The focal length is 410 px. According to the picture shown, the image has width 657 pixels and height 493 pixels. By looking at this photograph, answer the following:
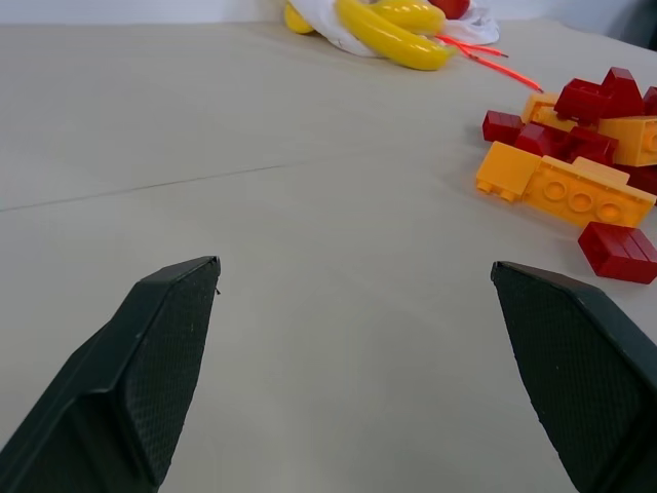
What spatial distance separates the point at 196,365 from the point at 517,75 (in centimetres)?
56.7

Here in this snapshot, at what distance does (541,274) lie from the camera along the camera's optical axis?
85 mm

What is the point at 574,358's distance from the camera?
70 mm

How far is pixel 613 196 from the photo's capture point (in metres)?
0.240

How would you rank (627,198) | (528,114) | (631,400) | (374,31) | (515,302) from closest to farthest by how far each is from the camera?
1. (631,400)
2. (515,302)
3. (627,198)
4. (528,114)
5. (374,31)

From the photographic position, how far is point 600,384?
2.53 inches

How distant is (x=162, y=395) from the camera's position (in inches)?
2.66

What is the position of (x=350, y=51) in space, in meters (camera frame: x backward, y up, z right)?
(-0.536, 0.263, 0.028)

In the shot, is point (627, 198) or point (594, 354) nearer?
point (594, 354)

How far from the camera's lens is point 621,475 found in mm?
60

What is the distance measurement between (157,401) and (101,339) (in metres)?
0.014

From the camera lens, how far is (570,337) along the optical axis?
72mm

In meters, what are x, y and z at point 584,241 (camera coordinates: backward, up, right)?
(-0.244, 0.004, 0.156)

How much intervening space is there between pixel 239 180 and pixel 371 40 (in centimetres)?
34.4

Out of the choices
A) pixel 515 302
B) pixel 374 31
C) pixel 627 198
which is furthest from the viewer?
pixel 374 31

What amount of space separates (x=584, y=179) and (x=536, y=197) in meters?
0.032

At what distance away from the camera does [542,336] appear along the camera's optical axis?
80 millimetres

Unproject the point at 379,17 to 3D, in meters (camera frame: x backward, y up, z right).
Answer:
(-0.505, 0.292, 0.063)

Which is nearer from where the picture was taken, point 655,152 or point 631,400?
point 631,400

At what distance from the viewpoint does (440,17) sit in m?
0.532

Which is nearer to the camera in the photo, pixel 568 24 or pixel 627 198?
pixel 627 198

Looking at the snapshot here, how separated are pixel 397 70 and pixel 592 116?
0.273 m

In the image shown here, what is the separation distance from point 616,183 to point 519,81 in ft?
1.111
